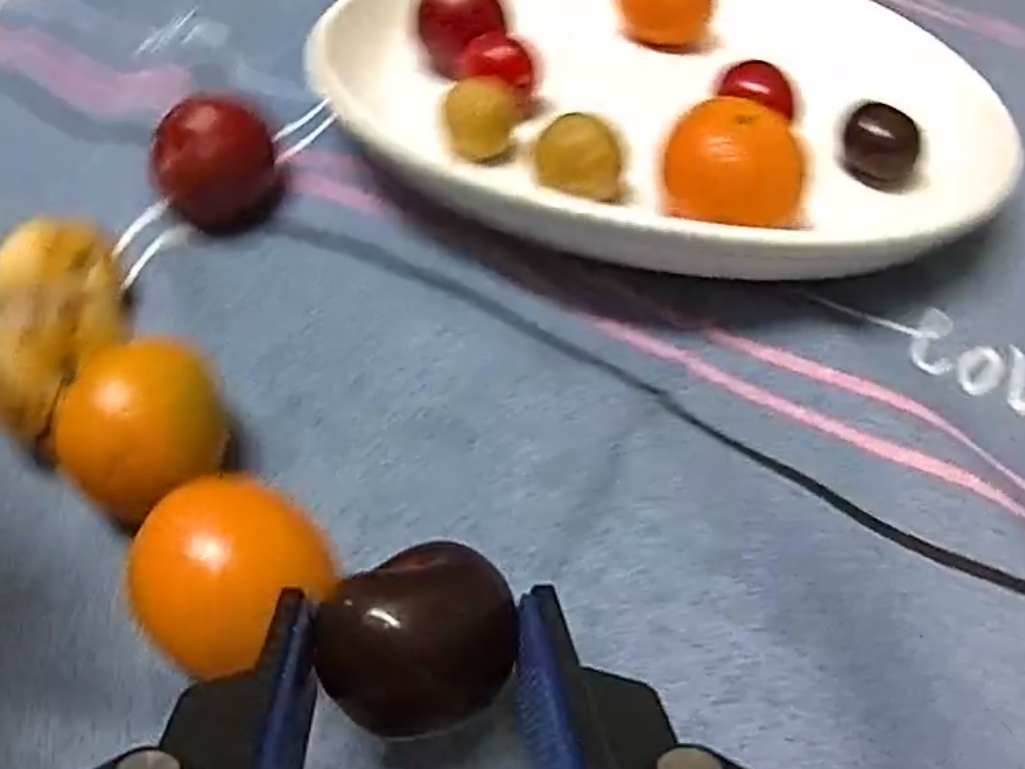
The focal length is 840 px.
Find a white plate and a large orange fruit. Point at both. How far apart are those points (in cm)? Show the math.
White plate: pixel (841, 47), depth ≈ 30.5 cm
Large orange fruit: pixel (220, 547), depth ≈ 14.2 cm
Gap in the image plane ≈ 27.9 cm
Depth gap = 30.5 − 14.2 = 16.3 cm
Total distance = √(gap in the image plane² + depth gap²) = √(27.9² + 16.3²) = 32.3 cm
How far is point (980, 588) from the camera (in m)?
0.15
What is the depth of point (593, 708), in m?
0.09
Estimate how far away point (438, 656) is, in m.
0.11
